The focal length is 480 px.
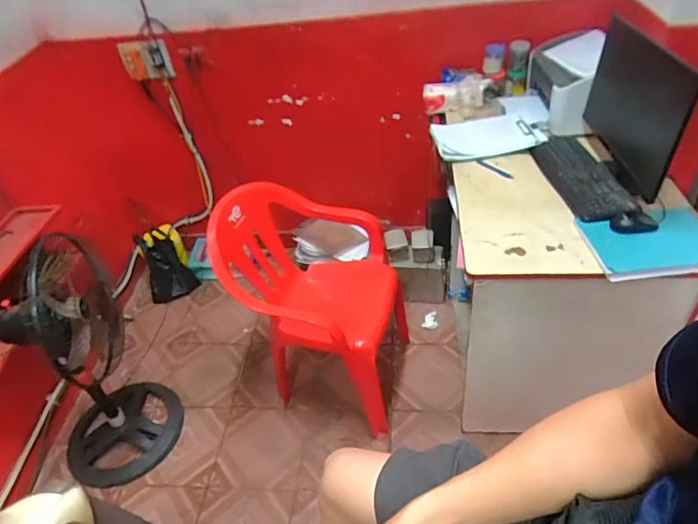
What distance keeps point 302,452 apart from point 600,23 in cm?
185.2

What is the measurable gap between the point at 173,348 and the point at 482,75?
166.8 centimetres

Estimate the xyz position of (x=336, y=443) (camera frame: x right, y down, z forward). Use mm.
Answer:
(-42, 622, 1641)

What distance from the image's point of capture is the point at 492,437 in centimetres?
160.8

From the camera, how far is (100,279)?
5.084 ft

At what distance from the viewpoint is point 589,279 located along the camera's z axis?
1.103 meters

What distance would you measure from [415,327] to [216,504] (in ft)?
3.170

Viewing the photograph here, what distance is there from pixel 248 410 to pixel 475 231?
1.122 meters

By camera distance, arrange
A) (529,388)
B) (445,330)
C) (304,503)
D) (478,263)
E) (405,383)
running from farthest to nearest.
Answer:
1. (445,330)
2. (405,383)
3. (304,503)
4. (529,388)
5. (478,263)

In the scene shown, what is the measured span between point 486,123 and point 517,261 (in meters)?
0.693

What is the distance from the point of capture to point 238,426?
5.820 feet

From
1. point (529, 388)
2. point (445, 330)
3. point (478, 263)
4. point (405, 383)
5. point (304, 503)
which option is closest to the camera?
point (478, 263)

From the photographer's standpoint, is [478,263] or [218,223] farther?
[218,223]

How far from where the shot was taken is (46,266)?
147.5 centimetres

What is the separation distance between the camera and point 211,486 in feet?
5.274

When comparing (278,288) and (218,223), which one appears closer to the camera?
(218,223)

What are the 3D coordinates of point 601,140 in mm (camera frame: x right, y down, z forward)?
(790, -378, 1472)

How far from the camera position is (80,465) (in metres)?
1.785

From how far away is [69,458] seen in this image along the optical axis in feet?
5.947

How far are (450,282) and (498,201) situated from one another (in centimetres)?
74.4

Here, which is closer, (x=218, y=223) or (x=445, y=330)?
(x=218, y=223)

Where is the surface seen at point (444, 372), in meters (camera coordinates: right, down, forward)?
(0.369, 0.424, 1.836)

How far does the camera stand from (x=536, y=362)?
1311 mm
